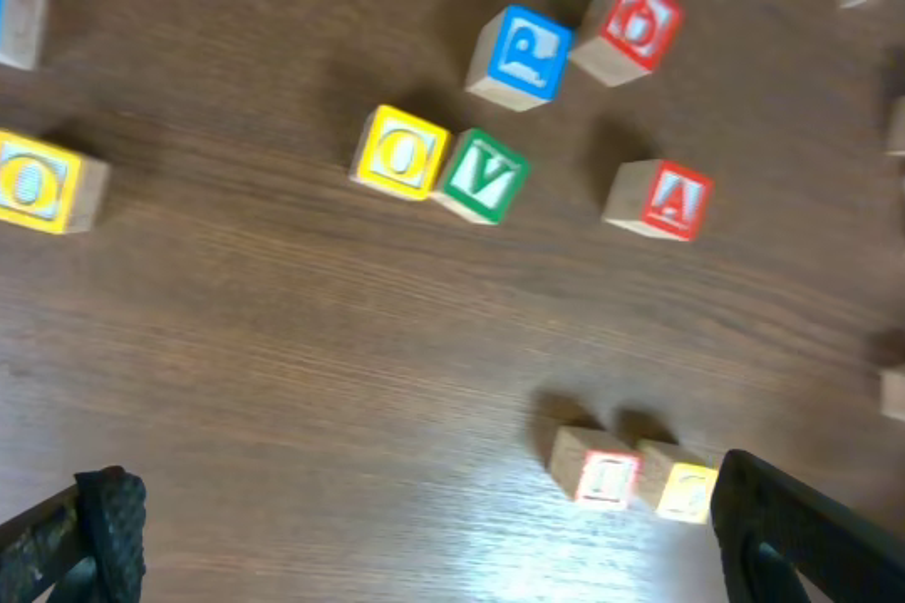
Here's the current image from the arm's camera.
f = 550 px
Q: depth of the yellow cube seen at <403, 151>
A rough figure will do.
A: The yellow cube seen at <403, 151> sits about 22 cm away.
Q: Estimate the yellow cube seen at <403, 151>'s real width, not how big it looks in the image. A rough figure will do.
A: It's about 3 cm across.
